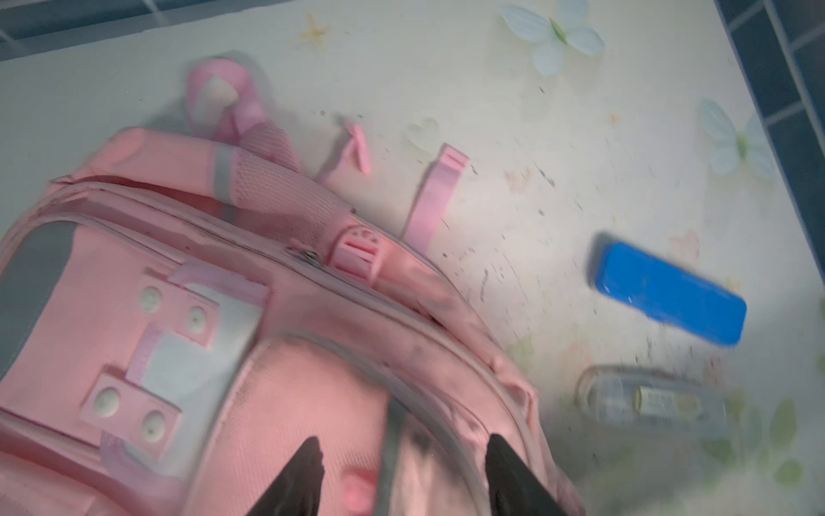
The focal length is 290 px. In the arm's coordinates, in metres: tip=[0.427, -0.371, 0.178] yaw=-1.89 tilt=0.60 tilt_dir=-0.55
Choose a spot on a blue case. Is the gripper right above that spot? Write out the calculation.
Blue case: at (680, 299)
Spot straight below the gripper: (369, 366)
Error right in the picture: about 0.299 m
Error up in the picture: about 0.055 m
Picture right, in the arm's axes = (cos(yaw), sin(yaw)) = (cos(-1.89), sin(-1.89)) = (-0.314, -0.949)
Picture up, in the arm's axes = (-sin(yaw), cos(yaw)) = (0.949, -0.314)
Move = error right * picture right + error up * picture up = 0.299 * (-0.314, -0.949) + 0.055 * (0.949, -0.314) = (-0.042, -0.301) m
New position = tip + move = (0.427, -0.371) + (-0.042, -0.301) = (0.385, -0.672) m
Length of the move = sqrt((-0.042)^2 + (-0.301)^2) = 0.304 m
Lined up (within 0.02 m)? 0.304 >= 0.02, so no
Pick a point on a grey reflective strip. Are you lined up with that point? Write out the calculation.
Grey reflective strip: at (221, 185)
Spot straight below the gripper: (369, 366)
Error right in the picture: about -0.103 m
Error up in the picture: about 0.124 m
Picture right, in the arm's axes = (cos(yaw), sin(yaw)) = (cos(-1.89), sin(-1.89)) = (-0.314, -0.949)
Picture up, in the arm's axes = (-sin(yaw), cos(yaw)) = (0.949, -0.314)
Move = error right * picture right + error up * picture up = -0.103 * (-0.314, -0.949) + 0.124 * (0.949, -0.314) = (0.150, 0.059) m
New position = tip + move = (0.427, -0.371) + (0.150, 0.059) = (0.577, -0.312) m
Length of the move = sqrt(0.150^2 + 0.059^2) = 0.161 m
Lined up (within 0.02 m)? 0.161 >= 0.02, so no
